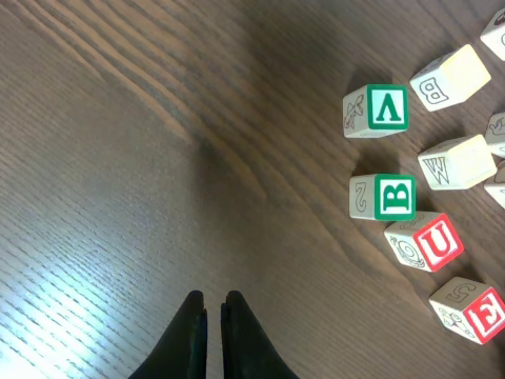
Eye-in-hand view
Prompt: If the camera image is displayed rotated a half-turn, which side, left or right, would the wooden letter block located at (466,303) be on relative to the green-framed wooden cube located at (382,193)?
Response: left

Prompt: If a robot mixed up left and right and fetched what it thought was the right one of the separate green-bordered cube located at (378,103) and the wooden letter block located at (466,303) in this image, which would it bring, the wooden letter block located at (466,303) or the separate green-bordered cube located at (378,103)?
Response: the separate green-bordered cube

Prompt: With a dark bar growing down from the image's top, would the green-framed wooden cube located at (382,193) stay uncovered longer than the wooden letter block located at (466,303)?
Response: no

